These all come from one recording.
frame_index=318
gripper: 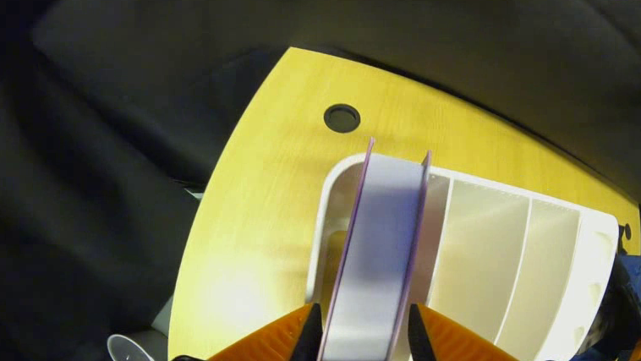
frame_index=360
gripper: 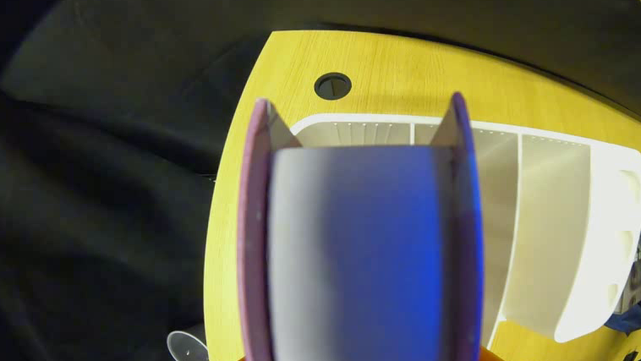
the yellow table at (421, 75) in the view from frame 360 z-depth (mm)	388
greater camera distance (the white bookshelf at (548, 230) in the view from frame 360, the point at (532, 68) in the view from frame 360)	point at (532, 68) in the view from frame 360
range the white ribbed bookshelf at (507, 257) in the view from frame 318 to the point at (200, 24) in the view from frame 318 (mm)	499
